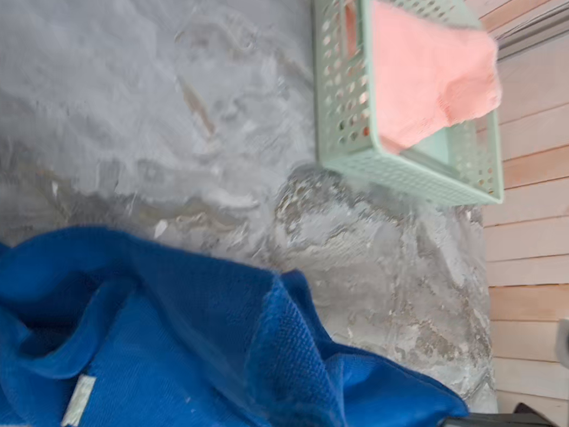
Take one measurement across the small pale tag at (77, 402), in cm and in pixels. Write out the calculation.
Physical span ≈ 2.6 cm
Endpoints: (69, 424), (88, 376)
Span in the image = √((88 − 69)² + (424 − 376)²) = 52 px
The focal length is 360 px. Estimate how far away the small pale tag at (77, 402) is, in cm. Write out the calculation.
Distance = focal length × physical span ÷ span in the image = 360 × 2.6 ÷ 52 = 18.0 cm
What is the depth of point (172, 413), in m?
0.228
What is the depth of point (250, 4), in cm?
33.1
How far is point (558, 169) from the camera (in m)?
0.693
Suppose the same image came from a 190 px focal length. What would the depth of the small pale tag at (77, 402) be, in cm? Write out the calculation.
Distance = focal length × physical span ÷ span in the image = 190 × 2.6 ÷ 52 = 9.5 cm
